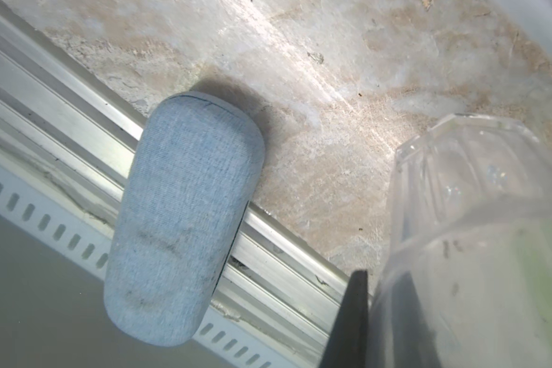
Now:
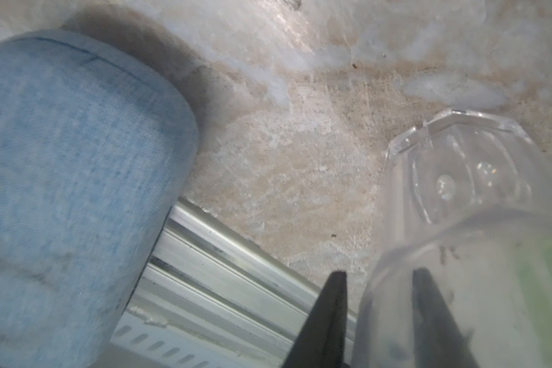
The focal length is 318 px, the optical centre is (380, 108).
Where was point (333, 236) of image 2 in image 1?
[360, 229]
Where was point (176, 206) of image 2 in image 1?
[249, 212]
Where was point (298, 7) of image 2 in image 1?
[322, 61]
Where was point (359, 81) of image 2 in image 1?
[364, 105]
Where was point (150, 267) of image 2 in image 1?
[229, 266]
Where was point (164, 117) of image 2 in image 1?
[247, 135]
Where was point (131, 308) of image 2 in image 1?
[215, 302]
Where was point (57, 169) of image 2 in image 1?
[189, 169]
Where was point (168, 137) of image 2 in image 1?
[249, 147]
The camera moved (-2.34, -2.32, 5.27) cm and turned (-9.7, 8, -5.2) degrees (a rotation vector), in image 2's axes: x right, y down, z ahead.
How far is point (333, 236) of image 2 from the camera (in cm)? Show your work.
Match in image 1: (360, 229)
Lens distortion: small, but non-square pixels can throw off triangulation
Depth by eye ≈ 15.4 cm
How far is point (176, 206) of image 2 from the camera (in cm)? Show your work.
Match in image 1: (249, 212)
Lens distortion: small, but non-square pixels can throw off triangulation
Depth by eye ≈ 14.4 cm
